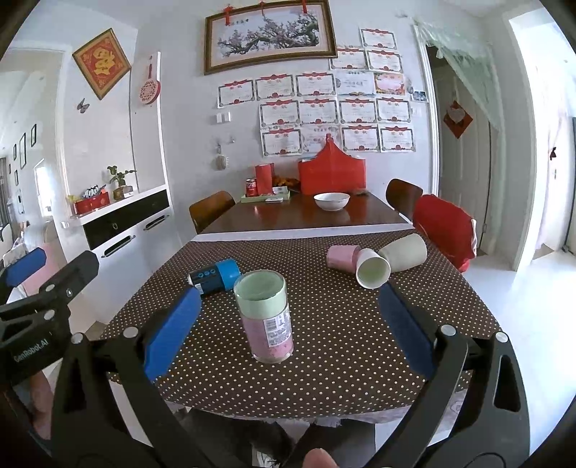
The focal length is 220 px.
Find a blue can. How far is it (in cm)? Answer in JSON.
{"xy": [215, 275], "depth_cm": 45.0}
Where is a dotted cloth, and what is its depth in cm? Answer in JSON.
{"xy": [324, 342], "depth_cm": 32.4}
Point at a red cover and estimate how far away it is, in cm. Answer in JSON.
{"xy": [445, 230], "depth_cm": 67.3}
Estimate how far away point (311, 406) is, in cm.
21.3
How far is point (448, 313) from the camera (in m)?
0.319
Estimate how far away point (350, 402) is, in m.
0.210
